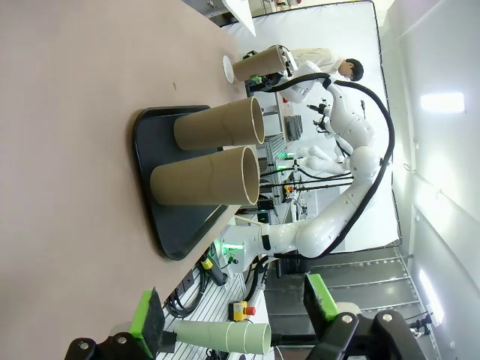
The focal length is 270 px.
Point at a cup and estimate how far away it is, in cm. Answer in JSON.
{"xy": [230, 124], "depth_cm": 45.5}
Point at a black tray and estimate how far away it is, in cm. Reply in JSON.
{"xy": [178, 226], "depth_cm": 48.7}
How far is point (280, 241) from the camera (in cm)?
93.1
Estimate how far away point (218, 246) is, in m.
0.88
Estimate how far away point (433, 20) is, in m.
2.49
